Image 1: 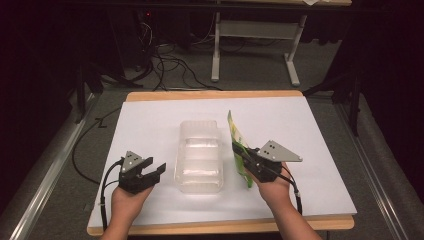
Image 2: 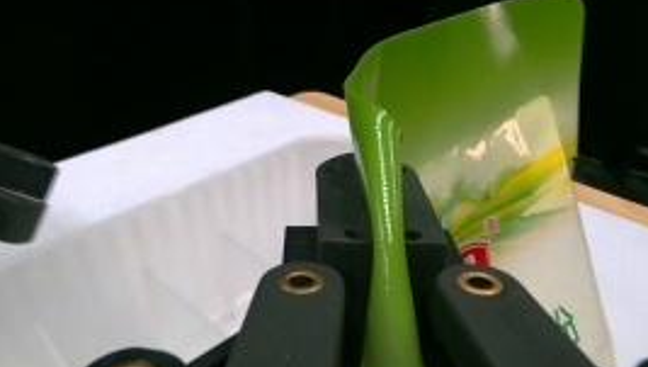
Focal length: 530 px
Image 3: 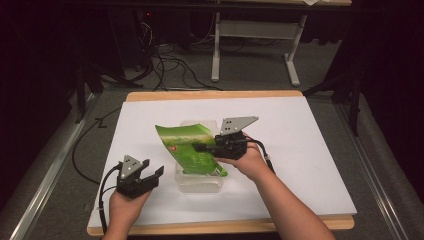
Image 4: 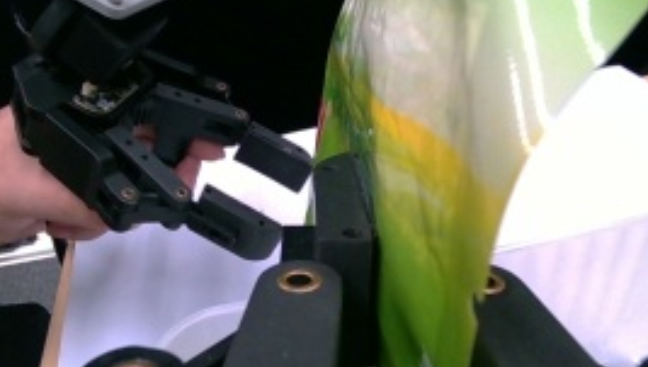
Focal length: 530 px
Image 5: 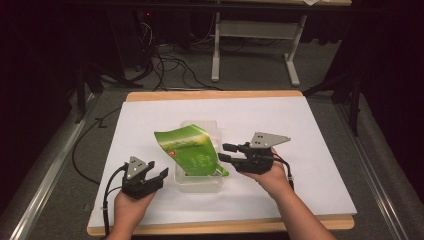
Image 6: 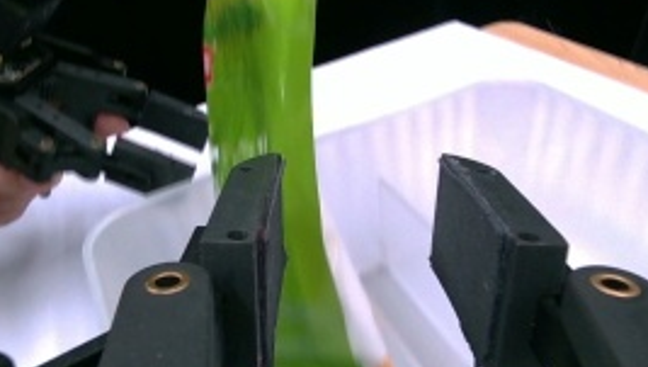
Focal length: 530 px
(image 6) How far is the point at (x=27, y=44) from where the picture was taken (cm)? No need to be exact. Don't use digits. Twenty-six centimetres.
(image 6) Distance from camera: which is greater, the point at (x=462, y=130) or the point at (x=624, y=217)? The point at (x=462, y=130).
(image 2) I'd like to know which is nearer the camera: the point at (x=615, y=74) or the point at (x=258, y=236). The point at (x=258, y=236).
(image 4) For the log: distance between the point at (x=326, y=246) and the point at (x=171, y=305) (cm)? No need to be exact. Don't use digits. Twenty-seven centimetres.
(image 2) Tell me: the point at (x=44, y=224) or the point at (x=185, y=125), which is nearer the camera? The point at (x=44, y=224).
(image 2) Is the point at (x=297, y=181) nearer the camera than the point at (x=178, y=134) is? Yes.
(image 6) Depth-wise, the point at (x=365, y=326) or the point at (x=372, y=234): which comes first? The point at (x=365, y=326).
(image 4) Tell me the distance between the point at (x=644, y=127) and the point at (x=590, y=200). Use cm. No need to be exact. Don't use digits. Eleven centimetres.
